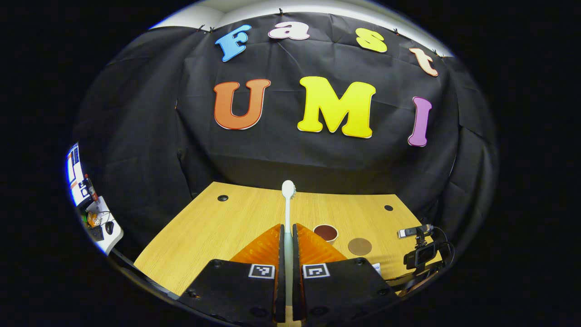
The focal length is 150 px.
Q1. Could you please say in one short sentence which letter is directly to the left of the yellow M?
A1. The orange U is directly to the left of the yellow M.

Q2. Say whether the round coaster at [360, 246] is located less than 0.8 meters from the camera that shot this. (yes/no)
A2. yes

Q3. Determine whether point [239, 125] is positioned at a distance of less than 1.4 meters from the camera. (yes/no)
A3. yes

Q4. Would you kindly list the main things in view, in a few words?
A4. Colourful letters, black curtain, wooden table, gripper, round discs

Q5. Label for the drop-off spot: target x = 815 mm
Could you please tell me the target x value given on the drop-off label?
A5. The target x value on the label is 815 mm.

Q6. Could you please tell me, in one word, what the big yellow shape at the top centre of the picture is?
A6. Letter

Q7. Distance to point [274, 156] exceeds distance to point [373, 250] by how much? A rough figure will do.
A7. 0.29 meters

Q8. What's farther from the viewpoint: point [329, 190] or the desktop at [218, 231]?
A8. point [329, 190]

